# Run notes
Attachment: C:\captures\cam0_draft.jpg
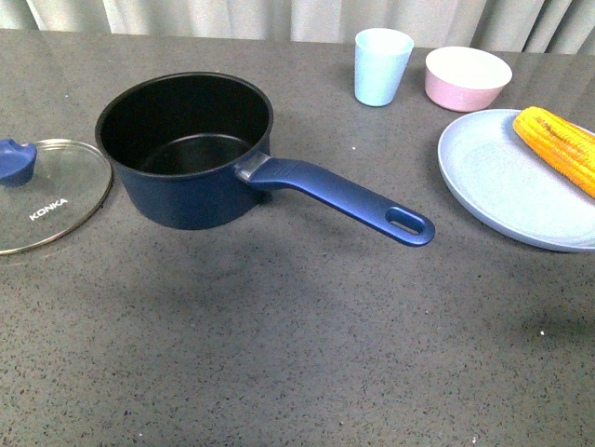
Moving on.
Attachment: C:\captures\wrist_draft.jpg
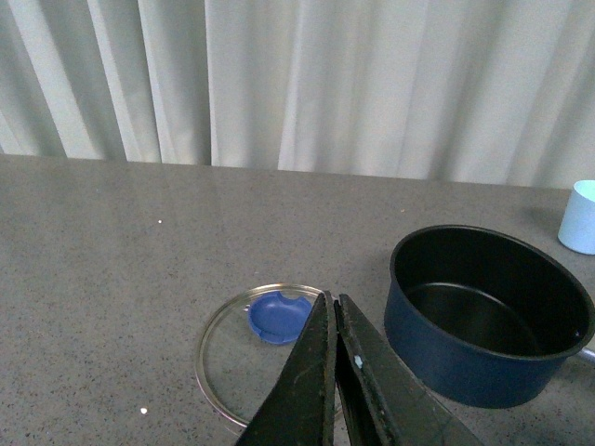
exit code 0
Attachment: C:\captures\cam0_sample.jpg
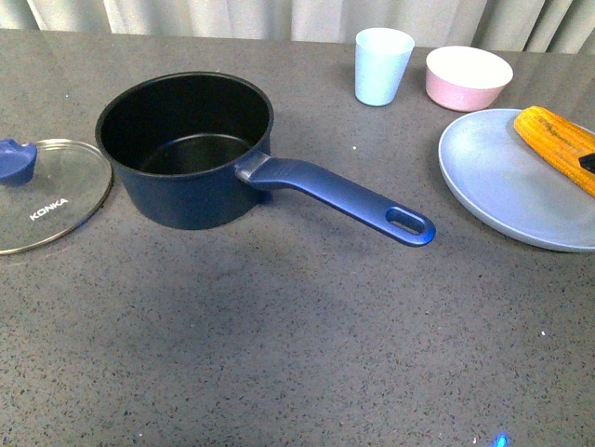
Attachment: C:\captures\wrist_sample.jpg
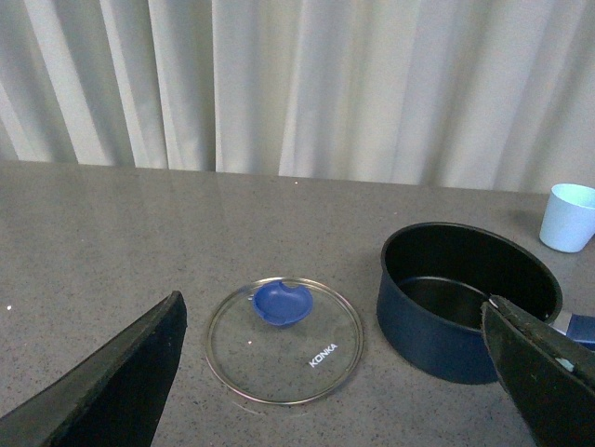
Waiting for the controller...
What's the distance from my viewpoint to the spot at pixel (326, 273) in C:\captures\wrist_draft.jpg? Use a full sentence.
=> The image puts the spot at pixel (326, 273) in C:\captures\wrist_draft.jpg at a depth of 18.2 inches.
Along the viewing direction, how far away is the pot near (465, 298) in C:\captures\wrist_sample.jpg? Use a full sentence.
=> The camera is separated from the pot near (465, 298) in C:\captures\wrist_sample.jpg by 17.7 inches.
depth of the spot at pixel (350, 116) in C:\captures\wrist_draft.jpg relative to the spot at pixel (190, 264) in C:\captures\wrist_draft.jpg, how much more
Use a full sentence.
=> Relative to the spot at pixel (190, 264) in C:\captures\wrist_draft.jpg, the spot at pixel (350, 116) in C:\captures\wrist_draft.jpg is further back by 7.1 inches.
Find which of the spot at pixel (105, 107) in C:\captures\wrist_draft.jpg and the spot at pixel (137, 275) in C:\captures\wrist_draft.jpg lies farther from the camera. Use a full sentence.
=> Comparing the spot at pixel (137, 275) in C:\captures\wrist_draft.jpg and the spot at pixel (105, 107) in C:\captures\wrist_draft.jpg, the more distant object is the spot at pixel (105, 107) in C:\captures\wrist_draft.jpg.
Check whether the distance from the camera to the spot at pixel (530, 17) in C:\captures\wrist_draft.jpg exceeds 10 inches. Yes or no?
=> yes
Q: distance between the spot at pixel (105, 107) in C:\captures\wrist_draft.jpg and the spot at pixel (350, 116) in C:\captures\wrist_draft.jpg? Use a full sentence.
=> Between the spot at pixel (105, 107) in C:\captures\wrist_draft.jpg and the spot at pixel (350, 116) in C:\captures\wrist_draft.jpg, the distance is 18.0 inches.
